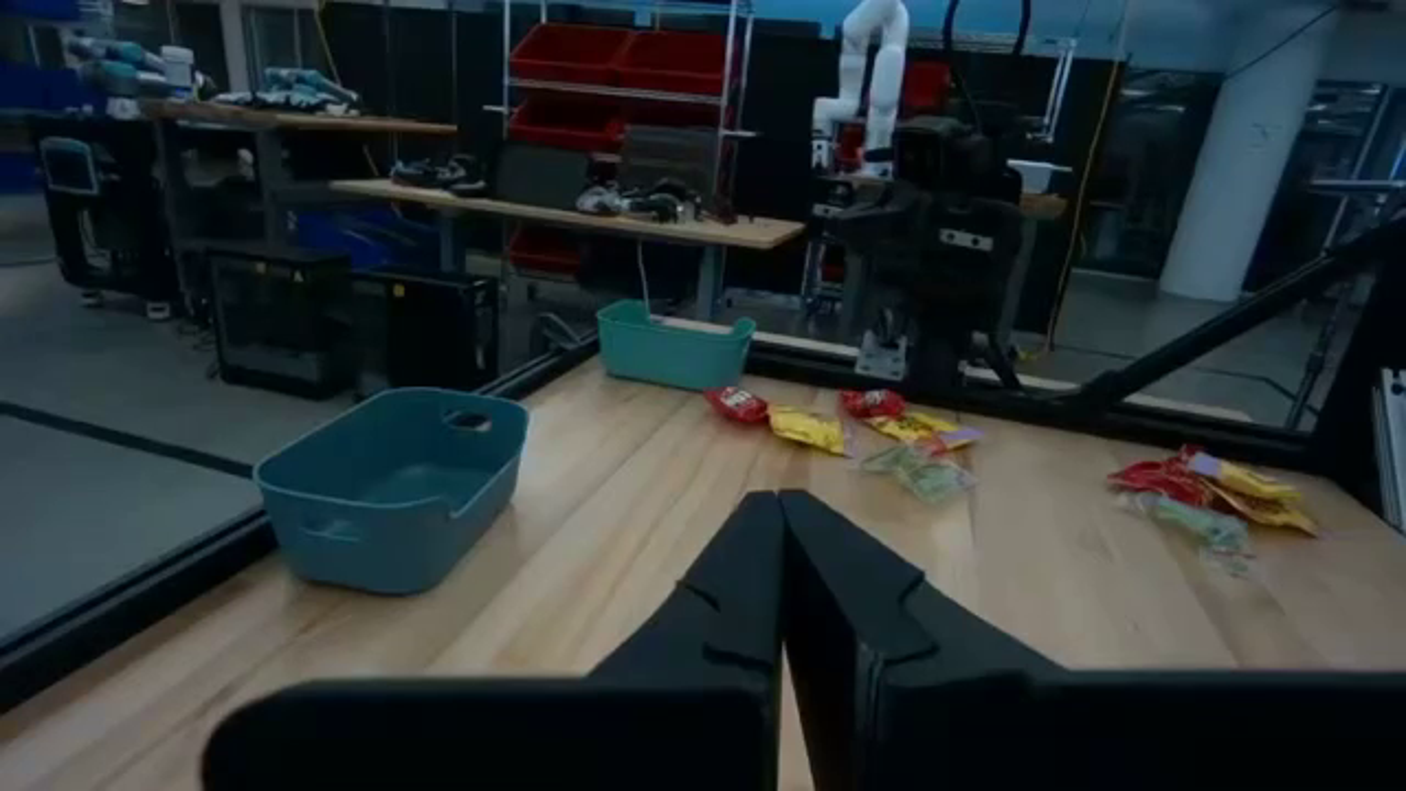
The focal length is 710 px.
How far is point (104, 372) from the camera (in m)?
2.703
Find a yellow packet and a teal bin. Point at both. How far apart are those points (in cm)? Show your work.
Yellow packet: pixel (802, 427), depth ≈ 62.1 cm
Teal bin: pixel (651, 352), depth ≈ 70.4 cm
Gap across the image ≈ 15.5 cm
Depth gap = 70.4 - 62.1 = 8.3 cm
Total distance = √(gap across the image² + depth gap²) = √(15.5² + 8.3²) = 17.6 cm
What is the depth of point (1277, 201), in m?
3.929
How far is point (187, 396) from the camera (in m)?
2.586
